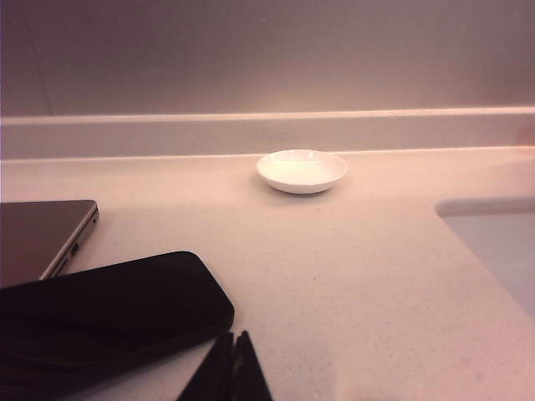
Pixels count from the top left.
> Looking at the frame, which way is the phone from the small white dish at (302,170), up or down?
down
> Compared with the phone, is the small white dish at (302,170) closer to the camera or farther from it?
farther
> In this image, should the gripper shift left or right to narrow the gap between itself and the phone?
left
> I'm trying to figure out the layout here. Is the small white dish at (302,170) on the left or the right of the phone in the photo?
right
